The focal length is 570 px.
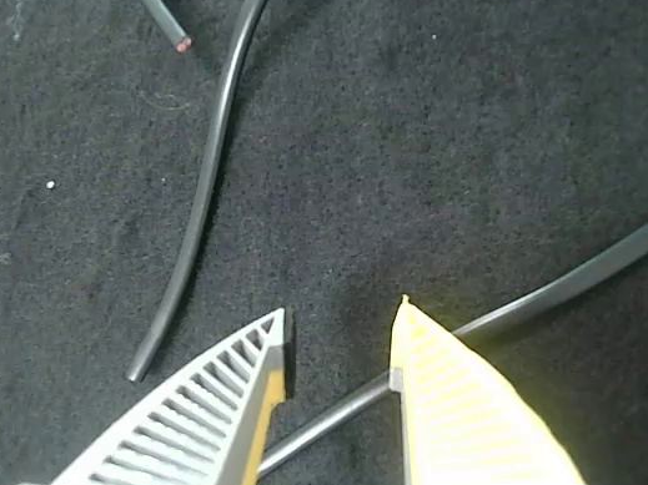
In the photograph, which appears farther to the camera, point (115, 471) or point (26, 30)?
point (26, 30)

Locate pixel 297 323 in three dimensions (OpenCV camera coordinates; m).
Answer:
(-0.006, 0.020, 0.139)

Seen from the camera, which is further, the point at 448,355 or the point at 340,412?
the point at 340,412

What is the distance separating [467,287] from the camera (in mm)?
127

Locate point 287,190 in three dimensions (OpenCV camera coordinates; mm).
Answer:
(-9, -13, 140)

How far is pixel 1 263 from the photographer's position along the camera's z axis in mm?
166

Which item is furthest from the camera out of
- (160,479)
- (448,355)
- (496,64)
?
(496,64)

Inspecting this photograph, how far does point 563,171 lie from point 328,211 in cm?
5.2

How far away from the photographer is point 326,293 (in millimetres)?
137

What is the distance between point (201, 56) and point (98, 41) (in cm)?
3.3

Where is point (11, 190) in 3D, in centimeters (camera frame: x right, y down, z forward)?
(-9.1, -1.5, 16.5)

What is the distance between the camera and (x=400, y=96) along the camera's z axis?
0.132 metres

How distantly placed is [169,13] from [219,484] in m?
0.114

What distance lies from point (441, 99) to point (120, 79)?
0.284ft

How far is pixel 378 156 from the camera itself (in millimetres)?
133

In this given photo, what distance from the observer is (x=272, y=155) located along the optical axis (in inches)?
5.56

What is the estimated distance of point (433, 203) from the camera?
0.425 ft

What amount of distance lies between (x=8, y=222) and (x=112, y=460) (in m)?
0.109

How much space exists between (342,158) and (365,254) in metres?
0.024

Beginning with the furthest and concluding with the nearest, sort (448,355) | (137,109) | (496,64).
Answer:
(137,109) > (496,64) > (448,355)

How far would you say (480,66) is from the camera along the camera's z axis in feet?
0.417

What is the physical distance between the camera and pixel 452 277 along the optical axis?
128 millimetres

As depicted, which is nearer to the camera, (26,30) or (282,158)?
(282,158)
